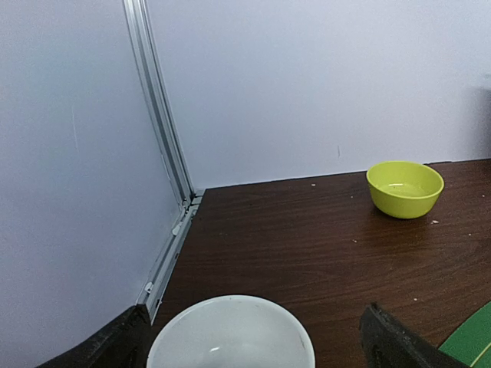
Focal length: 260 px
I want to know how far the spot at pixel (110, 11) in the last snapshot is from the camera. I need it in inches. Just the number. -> 11
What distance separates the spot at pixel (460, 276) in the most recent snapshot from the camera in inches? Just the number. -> 8
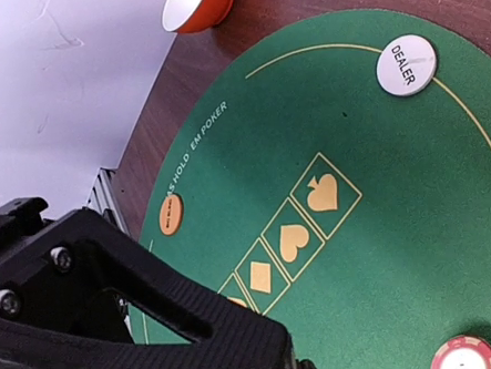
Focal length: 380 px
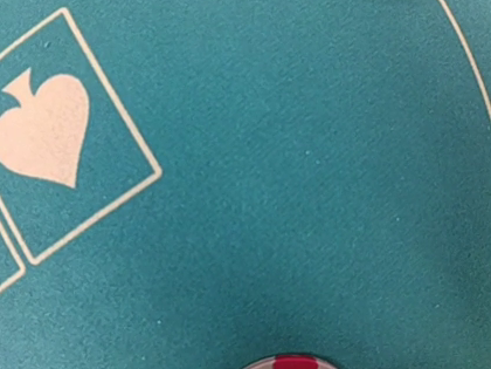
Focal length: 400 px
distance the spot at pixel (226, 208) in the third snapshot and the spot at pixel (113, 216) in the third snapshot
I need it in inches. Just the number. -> 1
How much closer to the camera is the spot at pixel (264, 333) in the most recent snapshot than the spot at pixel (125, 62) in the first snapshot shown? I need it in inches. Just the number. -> 10
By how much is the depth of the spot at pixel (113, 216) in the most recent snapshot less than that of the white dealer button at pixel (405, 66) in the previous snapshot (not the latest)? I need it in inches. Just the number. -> 6
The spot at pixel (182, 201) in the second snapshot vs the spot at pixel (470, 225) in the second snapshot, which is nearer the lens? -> spot at pixel (470, 225) in the second snapshot
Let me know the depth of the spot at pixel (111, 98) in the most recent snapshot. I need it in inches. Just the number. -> 4
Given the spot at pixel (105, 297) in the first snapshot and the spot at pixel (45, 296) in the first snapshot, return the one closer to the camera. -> spot at pixel (45, 296) in the first snapshot
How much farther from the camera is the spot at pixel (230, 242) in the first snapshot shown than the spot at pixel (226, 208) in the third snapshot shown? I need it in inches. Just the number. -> 10
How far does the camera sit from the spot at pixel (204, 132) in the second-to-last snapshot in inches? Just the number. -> 17
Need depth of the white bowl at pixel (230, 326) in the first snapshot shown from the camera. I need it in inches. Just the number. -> 8
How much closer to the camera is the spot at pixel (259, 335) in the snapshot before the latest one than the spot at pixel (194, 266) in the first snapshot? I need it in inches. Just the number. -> 9
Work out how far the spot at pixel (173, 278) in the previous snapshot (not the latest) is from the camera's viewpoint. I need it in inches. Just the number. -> 4
